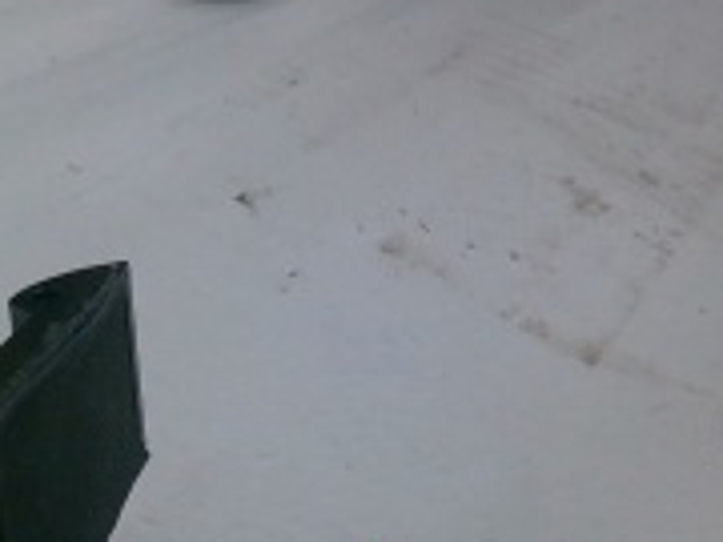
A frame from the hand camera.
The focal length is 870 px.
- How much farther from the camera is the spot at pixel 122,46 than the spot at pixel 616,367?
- 4.1 inches
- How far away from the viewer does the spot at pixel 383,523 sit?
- 7.9 inches
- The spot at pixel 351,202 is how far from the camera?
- 11.4 inches
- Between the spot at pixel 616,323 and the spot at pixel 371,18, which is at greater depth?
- the spot at pixel 371,18
